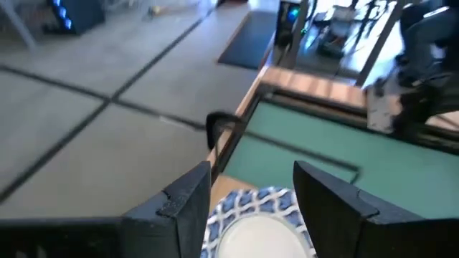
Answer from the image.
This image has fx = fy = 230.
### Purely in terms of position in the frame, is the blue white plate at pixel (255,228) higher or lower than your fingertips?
The blue white plate at pixel (255,228) is lower in the frame.

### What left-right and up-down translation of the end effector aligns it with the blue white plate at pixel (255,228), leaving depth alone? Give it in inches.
Move the gripper 1 inch to the right and 7 inches down.

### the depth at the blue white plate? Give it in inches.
Maybe 13 inches.

